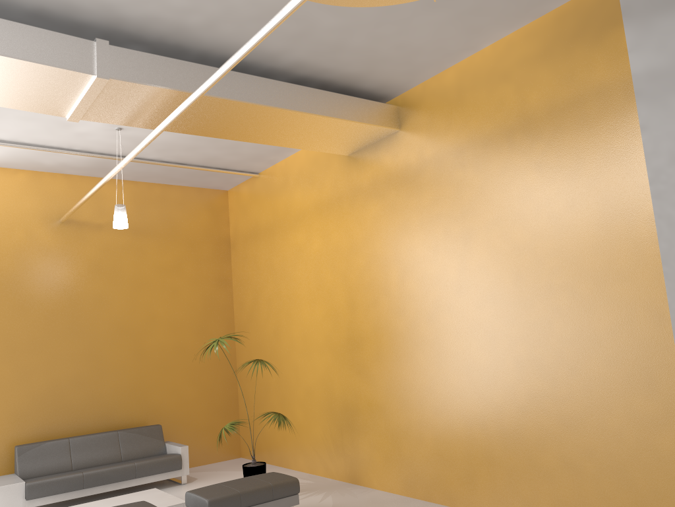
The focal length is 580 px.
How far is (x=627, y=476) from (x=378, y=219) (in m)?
3.69

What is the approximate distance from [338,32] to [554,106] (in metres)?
2.03

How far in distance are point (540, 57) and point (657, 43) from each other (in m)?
0.99

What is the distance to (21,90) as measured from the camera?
4883 millimetres

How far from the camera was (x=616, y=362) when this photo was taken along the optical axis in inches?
183

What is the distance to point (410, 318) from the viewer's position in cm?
651

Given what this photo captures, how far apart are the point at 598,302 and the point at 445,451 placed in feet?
7.58

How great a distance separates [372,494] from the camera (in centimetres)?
670

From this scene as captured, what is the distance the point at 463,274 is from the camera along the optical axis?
591 cm

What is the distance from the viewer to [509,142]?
18.1ft

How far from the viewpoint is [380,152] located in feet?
23.0

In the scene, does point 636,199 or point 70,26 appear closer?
point 636,199

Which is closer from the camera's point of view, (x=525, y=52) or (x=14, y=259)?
(x=525, y=52)

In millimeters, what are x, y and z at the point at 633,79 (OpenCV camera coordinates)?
(2326, -1367, 4599)

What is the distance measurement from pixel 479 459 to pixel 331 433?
96.5 inches

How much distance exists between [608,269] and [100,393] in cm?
699

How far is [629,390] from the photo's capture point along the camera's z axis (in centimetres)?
455

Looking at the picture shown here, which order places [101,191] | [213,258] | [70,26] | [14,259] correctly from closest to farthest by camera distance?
[70,26] < [14,259] < [101,191] < [213,258]

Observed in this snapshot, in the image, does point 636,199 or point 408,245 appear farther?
point 408,245

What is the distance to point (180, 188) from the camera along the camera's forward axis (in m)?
9.70

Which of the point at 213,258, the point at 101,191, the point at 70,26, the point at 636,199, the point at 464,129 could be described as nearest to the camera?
the point at 636,199

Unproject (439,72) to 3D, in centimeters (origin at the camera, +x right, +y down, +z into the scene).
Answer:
(109, -193, 624)

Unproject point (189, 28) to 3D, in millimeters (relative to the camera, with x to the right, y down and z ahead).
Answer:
(-1271, -1933, 5020)
